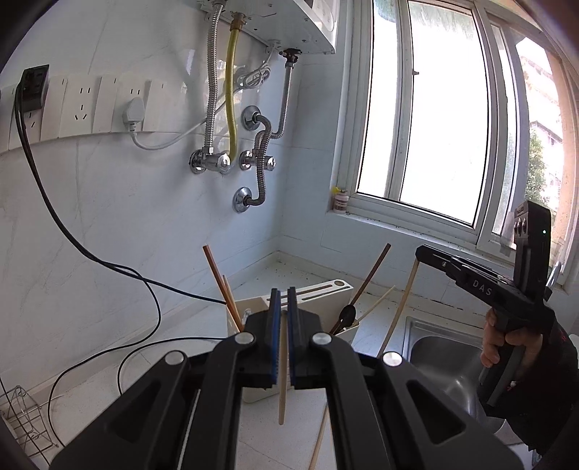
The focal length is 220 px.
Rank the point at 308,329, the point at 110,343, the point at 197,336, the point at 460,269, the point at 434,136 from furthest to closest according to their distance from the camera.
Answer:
the point at 434,136, the point at 197,336, the point at 110,343, the point at 460,269, the point at 308,329

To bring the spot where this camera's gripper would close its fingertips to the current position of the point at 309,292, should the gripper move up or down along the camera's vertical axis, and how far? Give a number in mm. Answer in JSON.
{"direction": "down", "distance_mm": 47}

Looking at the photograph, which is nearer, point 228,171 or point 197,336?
point 197,336

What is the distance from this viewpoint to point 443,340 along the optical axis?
46.3 cm

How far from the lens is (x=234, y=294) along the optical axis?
591 millimetres

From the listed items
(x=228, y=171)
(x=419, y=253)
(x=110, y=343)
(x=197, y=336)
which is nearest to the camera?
(x=419, y=253)

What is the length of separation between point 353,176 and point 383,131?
0.623 ft

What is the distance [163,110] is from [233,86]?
0.575 feet

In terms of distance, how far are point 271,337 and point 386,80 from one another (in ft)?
2.689

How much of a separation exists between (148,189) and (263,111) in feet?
1.168

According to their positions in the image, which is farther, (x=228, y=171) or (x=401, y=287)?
(x=401, y=287)

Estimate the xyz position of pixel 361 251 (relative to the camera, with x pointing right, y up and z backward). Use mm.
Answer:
(236, -29, -662)

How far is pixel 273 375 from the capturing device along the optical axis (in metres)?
0.065

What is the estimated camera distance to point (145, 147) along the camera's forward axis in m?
0.273

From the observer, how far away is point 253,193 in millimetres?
584

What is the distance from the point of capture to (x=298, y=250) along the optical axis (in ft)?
2.532

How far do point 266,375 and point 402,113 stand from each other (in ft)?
2.587

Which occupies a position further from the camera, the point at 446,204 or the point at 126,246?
the point at 446,204

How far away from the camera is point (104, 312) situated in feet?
0.934

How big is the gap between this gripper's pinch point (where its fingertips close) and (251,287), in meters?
0.524

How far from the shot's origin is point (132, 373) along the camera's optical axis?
11.44 inches

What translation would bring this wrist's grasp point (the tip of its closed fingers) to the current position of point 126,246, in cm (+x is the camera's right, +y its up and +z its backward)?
(-27.1, 2.8, -17.8)

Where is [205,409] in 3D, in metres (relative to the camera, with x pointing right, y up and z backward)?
(-0.021, -0.043, -0.043)

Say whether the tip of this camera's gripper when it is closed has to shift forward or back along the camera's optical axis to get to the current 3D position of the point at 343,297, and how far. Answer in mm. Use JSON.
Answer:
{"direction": "forward", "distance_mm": 235}

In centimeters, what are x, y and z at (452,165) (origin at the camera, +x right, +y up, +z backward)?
(54.8, 25.2, -54.5)

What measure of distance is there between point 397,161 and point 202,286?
27.25 inches

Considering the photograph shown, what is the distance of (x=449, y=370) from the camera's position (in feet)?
1.452
